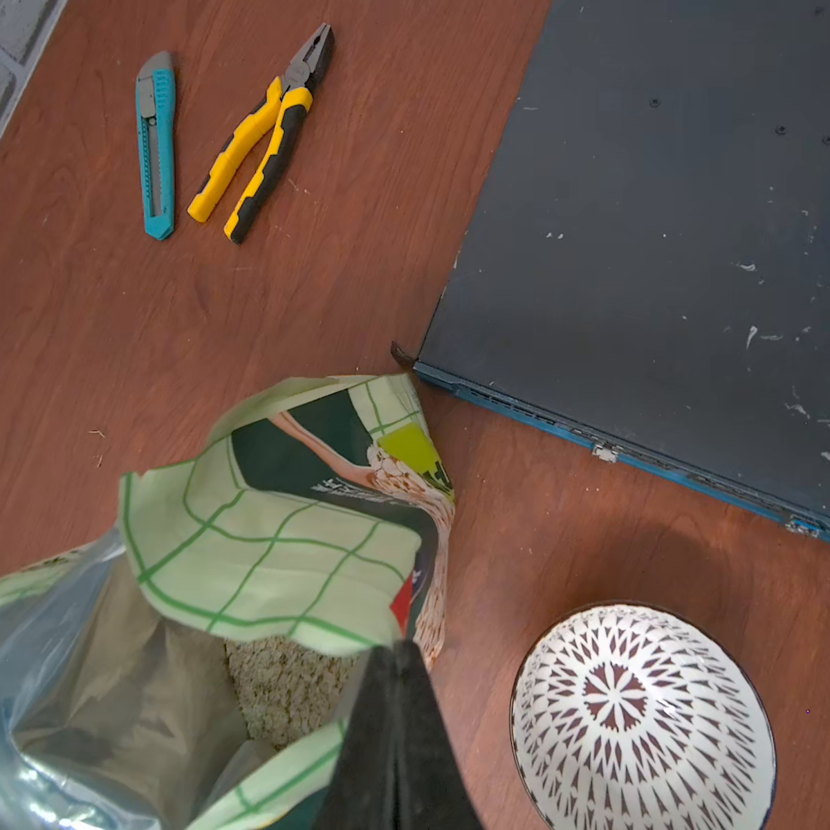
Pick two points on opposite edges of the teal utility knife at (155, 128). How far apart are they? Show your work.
Real span ≈ 16.2 cm
Edge pixels: (155, 54), (155, 238)
Span in pixels = 238 - 54 = 184 px
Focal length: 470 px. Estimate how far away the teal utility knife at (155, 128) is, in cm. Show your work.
Distance = focal length × real span / span in pixels = 470 × 16.2 / 184 = 41.4 cm
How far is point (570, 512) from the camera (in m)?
0.295
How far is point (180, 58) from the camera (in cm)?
42.6
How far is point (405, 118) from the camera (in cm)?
36.7
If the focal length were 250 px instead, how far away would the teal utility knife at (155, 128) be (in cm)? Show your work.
Distance = focal length × real span / span in pixels = 250 × 16.2 / 184 = 22.0 cm
